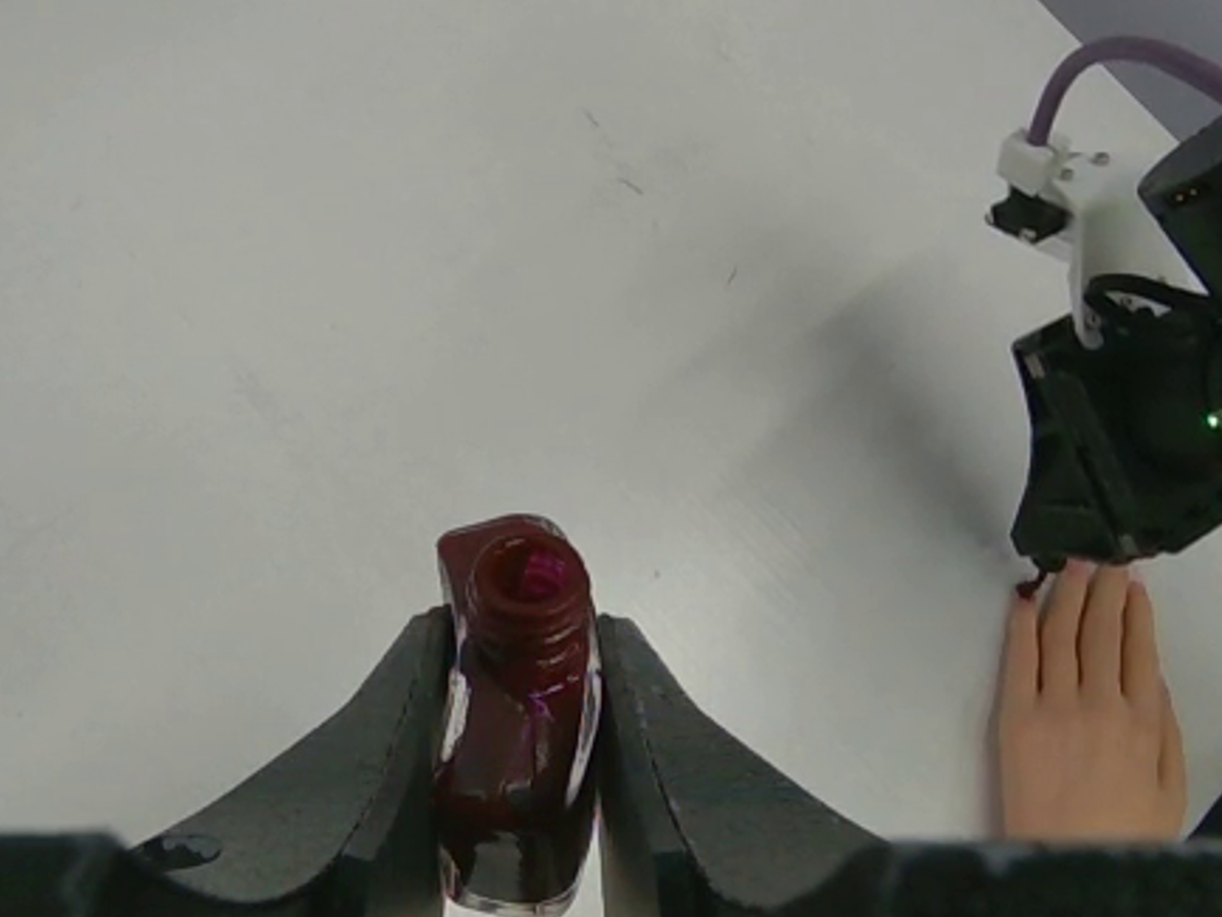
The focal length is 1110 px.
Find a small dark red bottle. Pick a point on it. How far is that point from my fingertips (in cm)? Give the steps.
Where the fingertips would meet: at (527, 635), depth ≈ 14.9 cm
Small dark red bottle: at (523, 701), depth ≈ 11.7 cm
Ahead = object depth - fingertip depth = 11.7 - 14.9 = -3.2 cm
Right of the fingertips ≈ 0.0 cm
Down from the fingertips ≈ 0.3 cm
Distance = sqrt(ahead^2 + right^2 + down^2) = sqrt((-3.2)^2 + 0.0^2 + 0.3^2) = 3.2 cm
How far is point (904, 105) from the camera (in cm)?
60.2
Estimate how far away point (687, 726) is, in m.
0.103
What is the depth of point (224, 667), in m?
0.459
